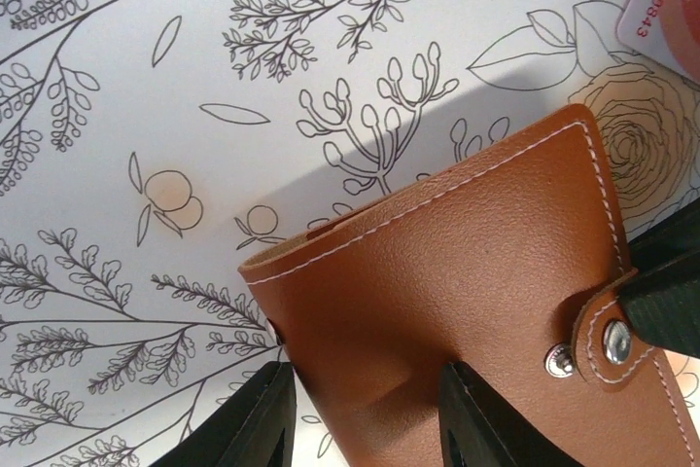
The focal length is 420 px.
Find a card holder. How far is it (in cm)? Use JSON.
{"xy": [472, 269], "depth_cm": 8.8}
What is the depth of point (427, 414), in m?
0.10
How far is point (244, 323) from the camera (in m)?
0.10
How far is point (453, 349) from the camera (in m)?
0.09
